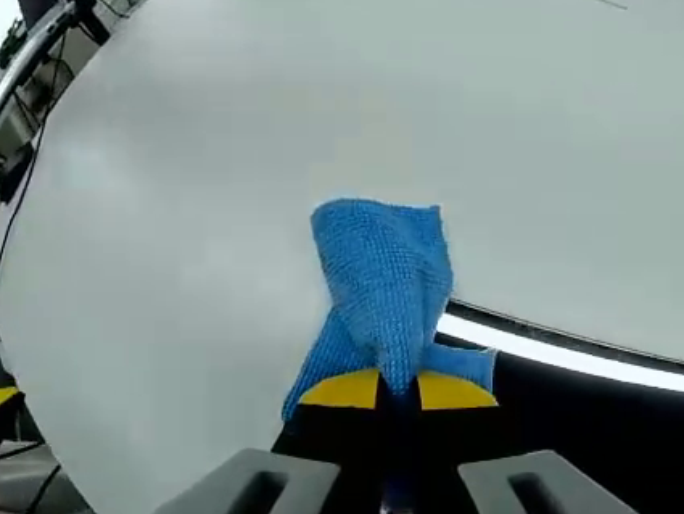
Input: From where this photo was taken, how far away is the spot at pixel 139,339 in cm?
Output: 18 centimetres.
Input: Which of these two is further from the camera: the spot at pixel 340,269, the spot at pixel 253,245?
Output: It's the spot at pixel 253,245.
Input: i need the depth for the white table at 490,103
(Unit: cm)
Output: Maybe 17 centimetres.
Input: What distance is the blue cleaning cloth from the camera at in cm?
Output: About 11 centimetres from the camera.
